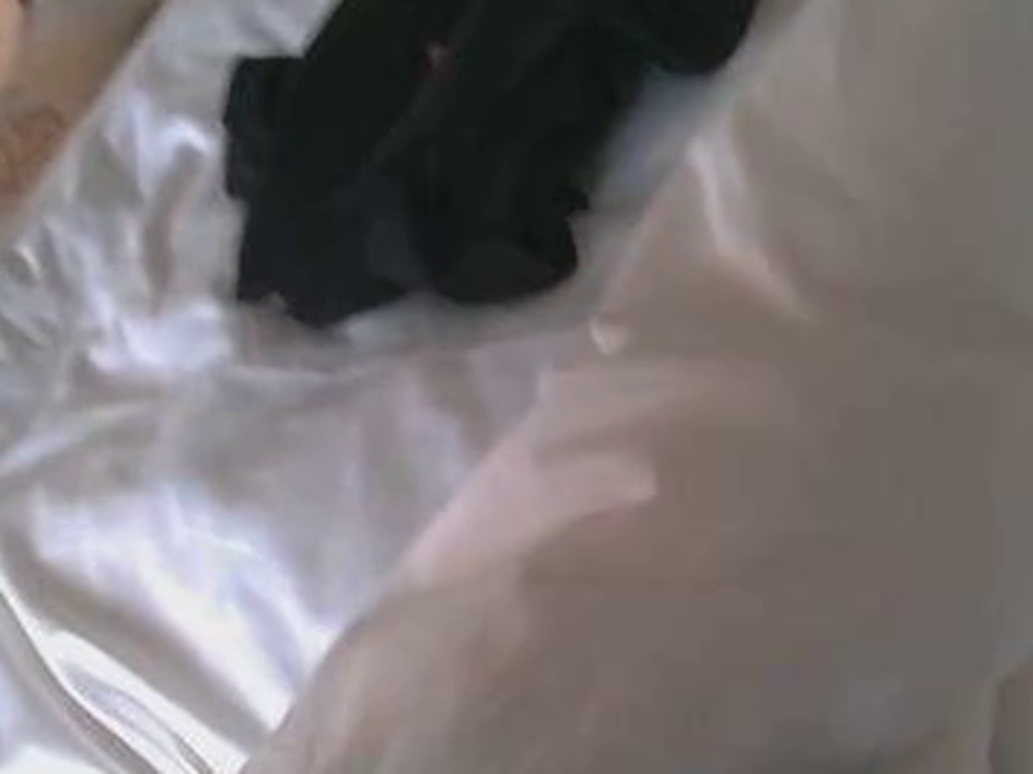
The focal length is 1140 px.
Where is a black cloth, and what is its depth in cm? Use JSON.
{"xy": [408, 155], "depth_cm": 51.2}
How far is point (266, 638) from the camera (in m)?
0.48
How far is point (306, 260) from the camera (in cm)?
55.0
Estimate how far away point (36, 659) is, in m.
0.53
